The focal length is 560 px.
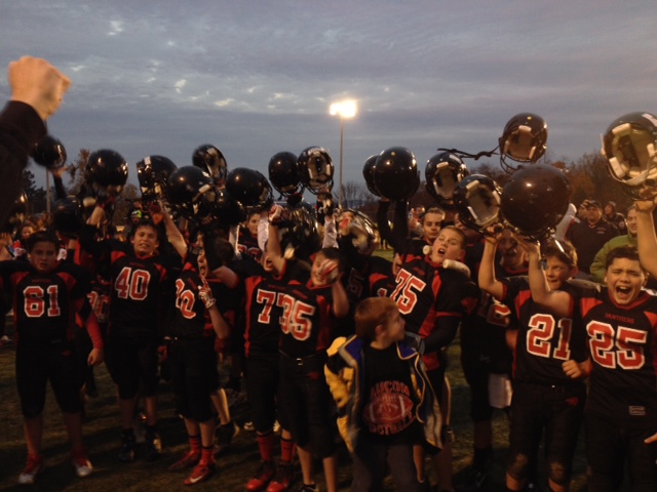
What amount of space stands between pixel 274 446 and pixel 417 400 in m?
2.70

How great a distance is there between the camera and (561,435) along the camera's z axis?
3.80 metres

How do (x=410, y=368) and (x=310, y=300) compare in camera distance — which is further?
(x=310, y=300)

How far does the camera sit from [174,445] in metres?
5.77

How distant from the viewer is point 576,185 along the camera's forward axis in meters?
48.0

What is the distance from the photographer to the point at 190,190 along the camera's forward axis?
4.97 m

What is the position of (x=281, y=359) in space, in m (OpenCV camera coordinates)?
(-0.39, 0.95, 4.70)

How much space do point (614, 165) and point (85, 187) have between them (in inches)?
196

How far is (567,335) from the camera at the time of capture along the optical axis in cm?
390

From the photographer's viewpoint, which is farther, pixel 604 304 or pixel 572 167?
pixel 572 167

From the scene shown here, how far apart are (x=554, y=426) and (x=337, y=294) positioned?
181 centimetres

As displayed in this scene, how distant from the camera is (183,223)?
21.8 feet

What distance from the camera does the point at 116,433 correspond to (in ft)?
20.1

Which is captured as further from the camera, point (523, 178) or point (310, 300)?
point (310, 300)

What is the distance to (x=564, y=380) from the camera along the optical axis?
12.7ft

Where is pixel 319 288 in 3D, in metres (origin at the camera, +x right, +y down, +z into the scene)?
(-0.07, 0.35, 4.61)

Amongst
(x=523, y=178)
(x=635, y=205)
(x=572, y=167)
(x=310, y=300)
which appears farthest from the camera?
(x=572, y=167)

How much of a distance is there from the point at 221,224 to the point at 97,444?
268 centimetres

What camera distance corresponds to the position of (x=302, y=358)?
4547 millimetres

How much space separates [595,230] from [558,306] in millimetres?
7321

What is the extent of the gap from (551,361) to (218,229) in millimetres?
3165

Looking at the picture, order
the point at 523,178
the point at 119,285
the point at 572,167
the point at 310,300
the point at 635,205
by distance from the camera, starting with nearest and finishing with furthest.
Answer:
the point at 635,205 → the point at 523,178 → the point at 310,300 → the point at 119,285 → the point at 572,167

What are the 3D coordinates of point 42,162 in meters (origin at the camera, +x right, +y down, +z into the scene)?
(-3.00, -0.88, 5.86)
